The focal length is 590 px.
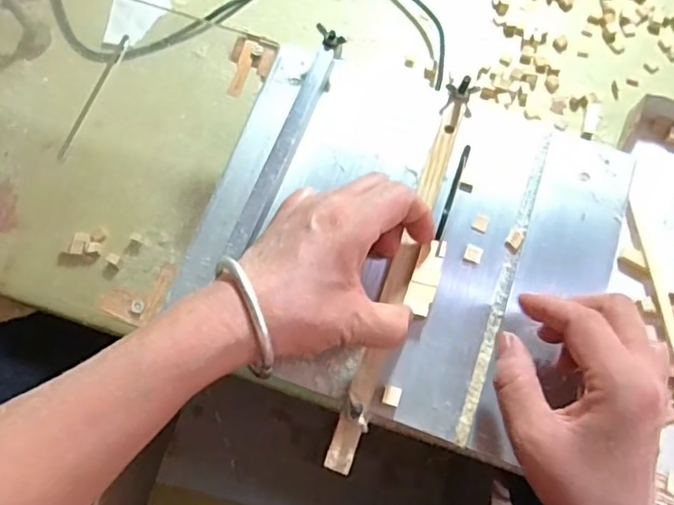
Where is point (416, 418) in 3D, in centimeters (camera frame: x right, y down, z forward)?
(4.8, 10.0, 35.4)

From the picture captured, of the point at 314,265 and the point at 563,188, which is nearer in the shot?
the point at 314,265

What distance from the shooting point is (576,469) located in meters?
0.29

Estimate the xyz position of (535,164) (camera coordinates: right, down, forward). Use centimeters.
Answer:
(13.7, -6.1, 40.6)

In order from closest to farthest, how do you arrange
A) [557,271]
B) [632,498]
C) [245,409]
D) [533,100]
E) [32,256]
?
1. [632,498]
2. [557,271]
3. [32,256]
4. [533,100]
5. [245,409]

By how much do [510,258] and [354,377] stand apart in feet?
0.42

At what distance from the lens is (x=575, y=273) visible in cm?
37.9

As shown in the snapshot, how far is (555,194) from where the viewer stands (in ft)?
1.31

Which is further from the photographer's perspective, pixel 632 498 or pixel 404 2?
pixel 404 2

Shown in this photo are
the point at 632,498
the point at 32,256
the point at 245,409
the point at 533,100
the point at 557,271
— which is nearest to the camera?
the point at 632,498

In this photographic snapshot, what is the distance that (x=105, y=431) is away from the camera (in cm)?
26.7

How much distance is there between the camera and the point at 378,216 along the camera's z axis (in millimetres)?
323

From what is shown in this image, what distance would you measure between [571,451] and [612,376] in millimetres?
42

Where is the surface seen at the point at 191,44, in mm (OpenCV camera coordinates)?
(-130, -187, 527)

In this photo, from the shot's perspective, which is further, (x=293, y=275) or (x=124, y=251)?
(x=124, y=251)

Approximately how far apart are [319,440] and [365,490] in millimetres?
78

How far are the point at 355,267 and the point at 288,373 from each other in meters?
0.09

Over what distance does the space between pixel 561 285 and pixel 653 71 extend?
28.0 centimetres

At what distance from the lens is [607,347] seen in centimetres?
29.5

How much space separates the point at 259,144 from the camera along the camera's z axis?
1.330 feet

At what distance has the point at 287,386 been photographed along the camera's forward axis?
0.36 meters

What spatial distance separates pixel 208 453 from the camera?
0.70 meters

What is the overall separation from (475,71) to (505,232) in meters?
0.20
